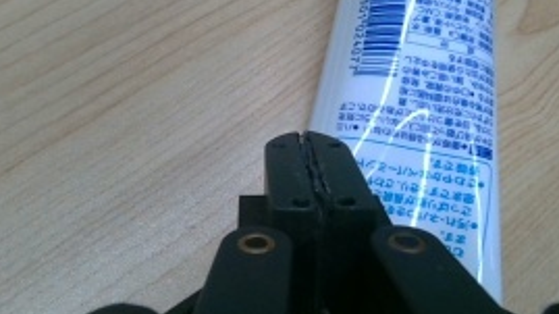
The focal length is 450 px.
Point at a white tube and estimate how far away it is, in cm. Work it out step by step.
Pixel: (406, 102)
Edge pixels: (316, 101), (492, 97)
Apparent size = sqrt((492 - 316)^2 + (101 - 97)^2) = 176 px
True size: about 4.6 cm
Distance from the camera = focal length * true size / apparent size = 450 * 4.6 / 176 = 11.8 cm
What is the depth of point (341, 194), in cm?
8.0
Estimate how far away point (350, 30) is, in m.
0.129
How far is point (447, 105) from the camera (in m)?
0.112
